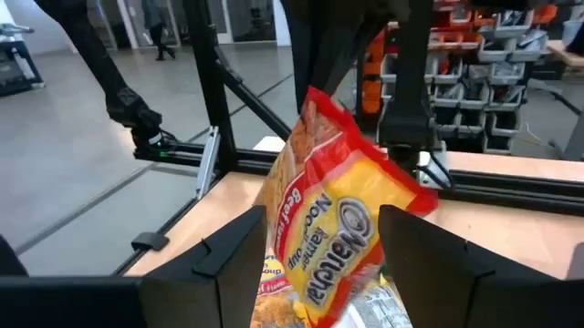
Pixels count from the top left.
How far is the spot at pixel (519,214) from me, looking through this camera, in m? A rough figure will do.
0.5 metres.

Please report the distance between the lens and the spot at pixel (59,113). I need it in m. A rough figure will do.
3.8 metres.

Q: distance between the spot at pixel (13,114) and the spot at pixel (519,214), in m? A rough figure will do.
5.4 metres.

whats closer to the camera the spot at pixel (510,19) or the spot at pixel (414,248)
The spot at pixel (414,248).

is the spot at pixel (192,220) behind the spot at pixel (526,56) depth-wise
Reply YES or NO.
NO.

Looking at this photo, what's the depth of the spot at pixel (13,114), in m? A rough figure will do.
3.9 metres.

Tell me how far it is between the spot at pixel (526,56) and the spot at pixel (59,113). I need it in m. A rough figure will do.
4.9 metres.

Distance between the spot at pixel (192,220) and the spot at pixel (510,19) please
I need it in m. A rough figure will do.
2.0 metres.

